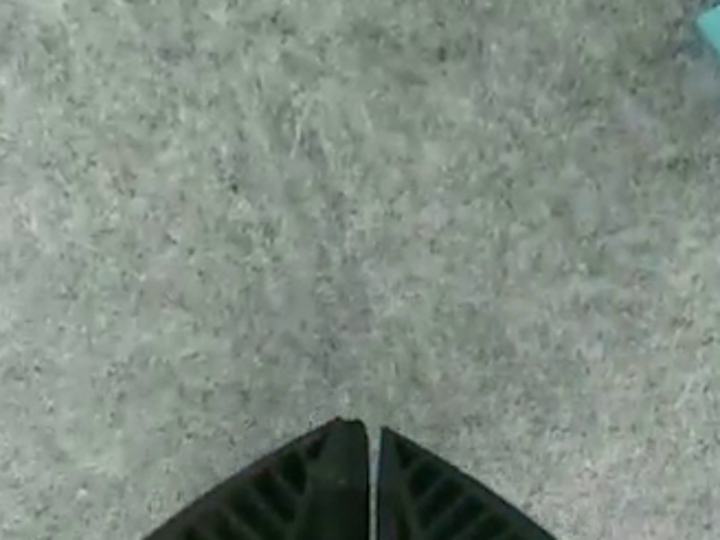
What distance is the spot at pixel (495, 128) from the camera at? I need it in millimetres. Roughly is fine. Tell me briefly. Maybe 226 mm.
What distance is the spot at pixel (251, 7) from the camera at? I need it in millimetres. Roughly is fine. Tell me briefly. Maybe 221 mm.
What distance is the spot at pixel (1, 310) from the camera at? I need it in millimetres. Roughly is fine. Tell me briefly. Maybe 241 mm.
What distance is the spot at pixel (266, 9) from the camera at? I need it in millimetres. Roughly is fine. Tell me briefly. Maybe 221 mm.
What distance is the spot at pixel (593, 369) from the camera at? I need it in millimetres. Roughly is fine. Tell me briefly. Maybe 240 mm.
